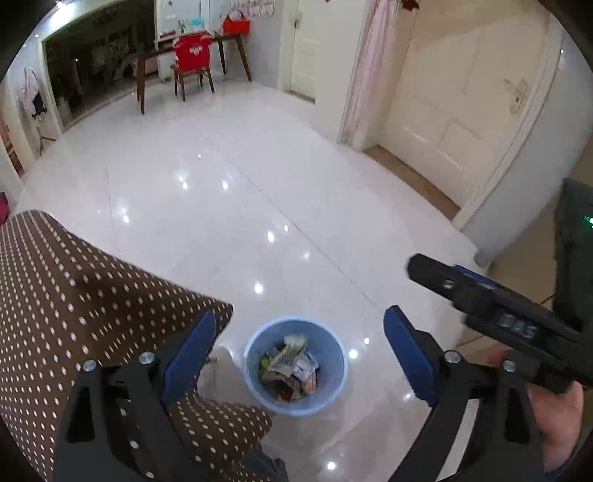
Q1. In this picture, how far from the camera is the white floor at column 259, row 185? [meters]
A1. About 1.176 meters.

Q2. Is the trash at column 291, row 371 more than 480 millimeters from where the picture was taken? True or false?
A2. true

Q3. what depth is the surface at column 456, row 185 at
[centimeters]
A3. Roughly 123.7 centimeters.

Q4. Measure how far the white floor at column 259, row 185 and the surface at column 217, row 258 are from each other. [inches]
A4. About 18.9 inches, straight-line.

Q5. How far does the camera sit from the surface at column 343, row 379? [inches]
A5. Somewhere near 19.2 inches.

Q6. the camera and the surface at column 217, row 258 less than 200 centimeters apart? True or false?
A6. true

